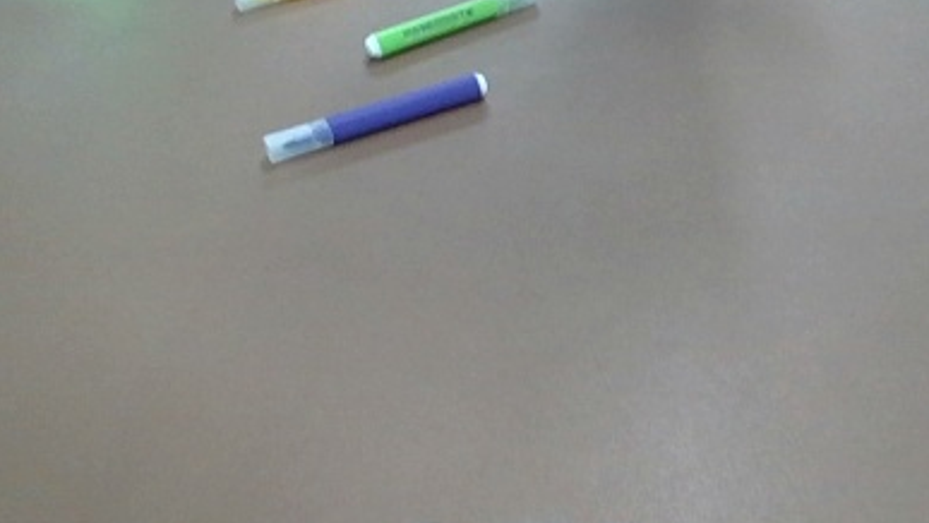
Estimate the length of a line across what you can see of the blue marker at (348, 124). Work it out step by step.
Real size ≈ 13.1 cm
Endpoints: (266, 150), (486, 83)
Size in pixels = √((486 − 266)² + (150 − 83)²) = 230 px
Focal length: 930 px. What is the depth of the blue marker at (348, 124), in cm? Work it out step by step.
Depth = focal length × real size / size in pixels = 930 × 13.1 / 230 = 53.0 cm
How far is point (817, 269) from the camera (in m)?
0.427
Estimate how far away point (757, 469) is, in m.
0.340
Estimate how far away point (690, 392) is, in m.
0.369
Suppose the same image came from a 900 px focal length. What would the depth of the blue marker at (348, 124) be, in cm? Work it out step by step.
Depth = focal length × real size / size in pixels = 900 × 13.1 / 230 = 51.3 cm
